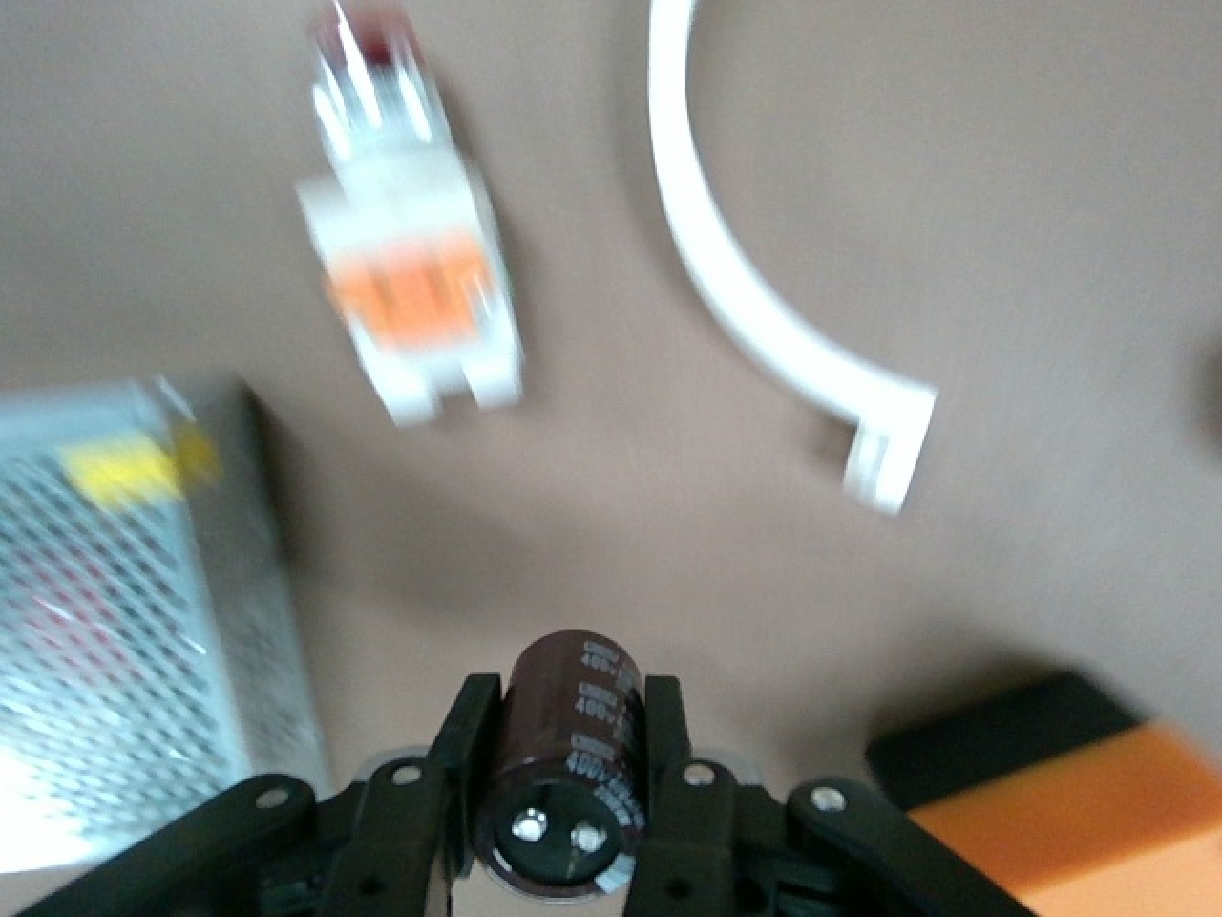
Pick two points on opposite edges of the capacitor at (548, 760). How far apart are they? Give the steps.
True span ~ 2.7 cm
Edge pixels: (495, 748), (642, 782)
Span in the image = sqrt((642 - 495)**2 + (782 - 748)**2) = 151 px
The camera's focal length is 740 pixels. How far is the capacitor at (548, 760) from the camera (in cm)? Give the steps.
Depth = focal length * true span / span in the image = 740 * 2.7 / 151 = 13.2 cm
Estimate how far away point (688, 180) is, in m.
0.16
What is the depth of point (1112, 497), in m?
0.20
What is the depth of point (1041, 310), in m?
0.19
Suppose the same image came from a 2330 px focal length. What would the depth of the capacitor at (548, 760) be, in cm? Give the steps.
Depth = focal length * true span / span in the image = 2330 * 2.7 / 151 = 41.7 cm
